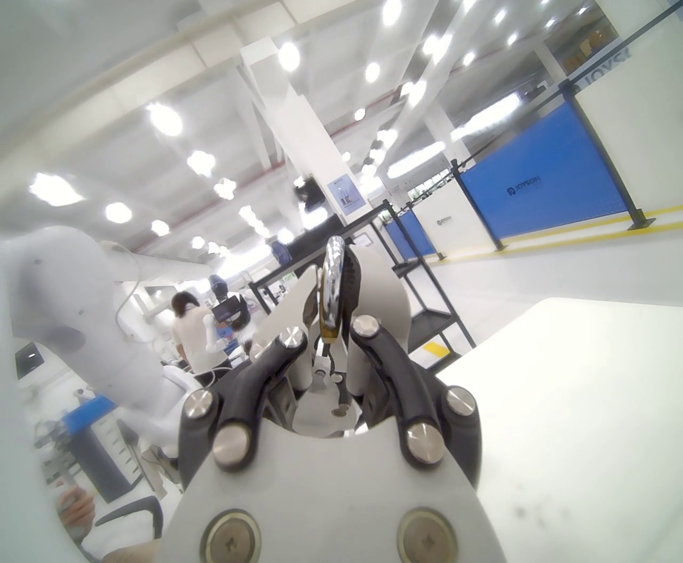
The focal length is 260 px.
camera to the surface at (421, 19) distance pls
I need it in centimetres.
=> approximately 389.9 cm
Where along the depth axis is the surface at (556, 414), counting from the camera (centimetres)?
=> approximately 34.7 cm
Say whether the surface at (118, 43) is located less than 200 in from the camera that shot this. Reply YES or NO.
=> YES
